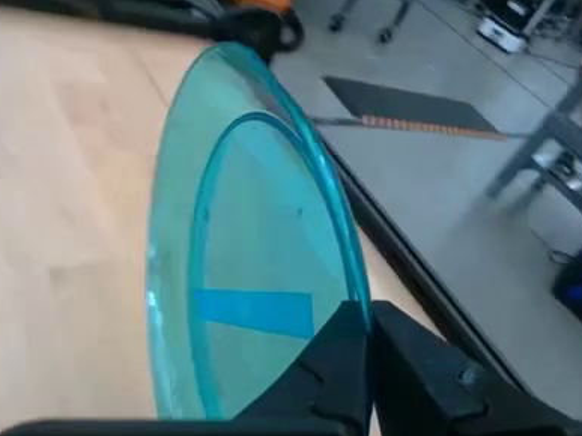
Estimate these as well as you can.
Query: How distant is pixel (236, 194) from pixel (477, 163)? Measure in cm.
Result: 321.9 centimeters or so.
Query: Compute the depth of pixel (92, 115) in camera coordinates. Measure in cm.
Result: I'd estimate 40.2 centimeters.
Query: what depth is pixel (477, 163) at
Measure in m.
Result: Approximately 3.116 meters.
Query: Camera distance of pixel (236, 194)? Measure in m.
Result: That's 0.161 meters.
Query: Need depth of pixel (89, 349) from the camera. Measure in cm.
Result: Somewhere near 25.7 centimeters.
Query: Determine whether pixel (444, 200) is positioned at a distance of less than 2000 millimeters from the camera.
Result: No
